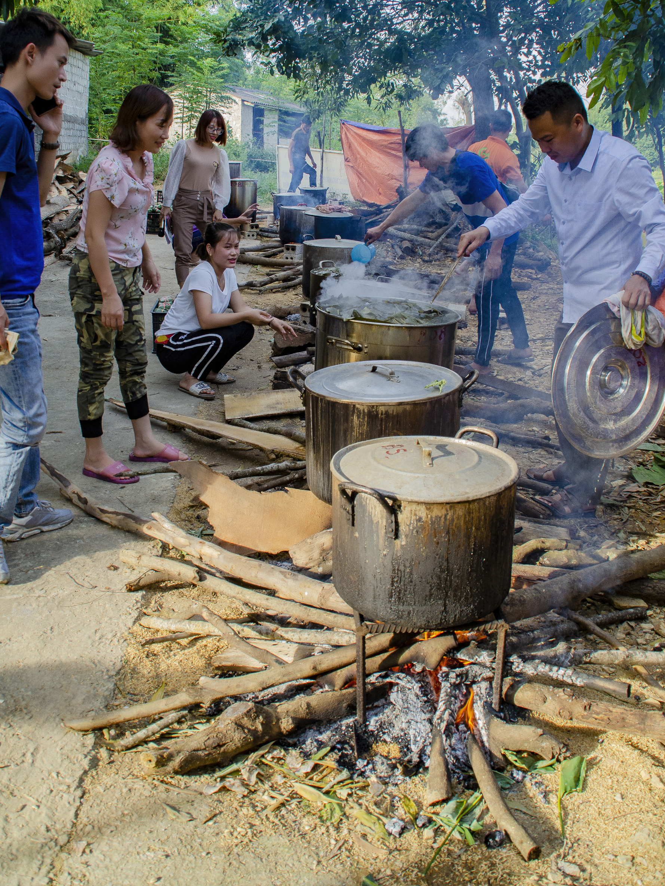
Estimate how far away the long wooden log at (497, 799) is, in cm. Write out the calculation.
Opposite edges: (467, 739), (535, 857)
Real span ≈ 41.8 cm
Span in pixels = √((535 - 467)² + (857 - 739)²) = 136 px
Focal length ≈ 730 px
Depth = focal length × real span / span in pixels = 730 × 41.8 / 136 = 224.4 cm
